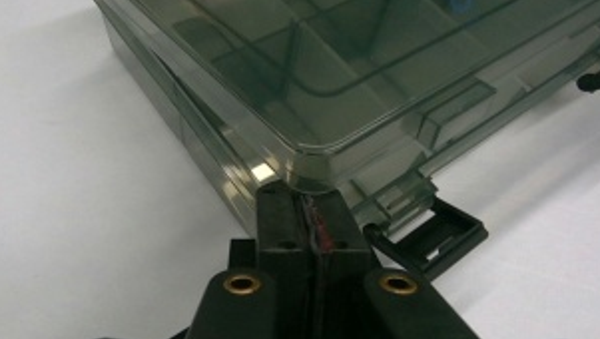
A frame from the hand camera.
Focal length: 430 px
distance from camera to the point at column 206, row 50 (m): 0.126
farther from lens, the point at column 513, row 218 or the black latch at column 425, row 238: point at column 513, row 218
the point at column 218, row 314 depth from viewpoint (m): 0.062
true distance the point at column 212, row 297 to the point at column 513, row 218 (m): 0.147
